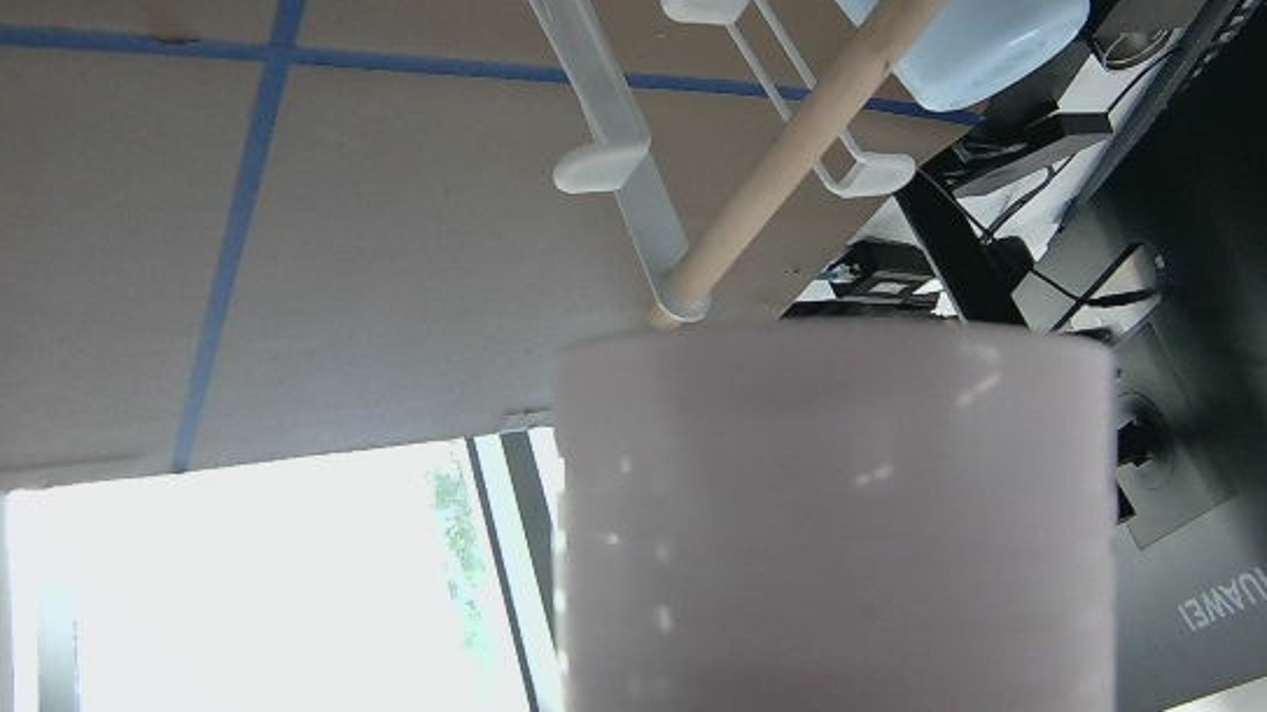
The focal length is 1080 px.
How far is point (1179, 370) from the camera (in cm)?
69.6
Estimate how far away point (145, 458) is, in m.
0.674
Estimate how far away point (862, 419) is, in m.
0.100
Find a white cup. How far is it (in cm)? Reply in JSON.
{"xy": [836, 577], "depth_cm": 9.8}
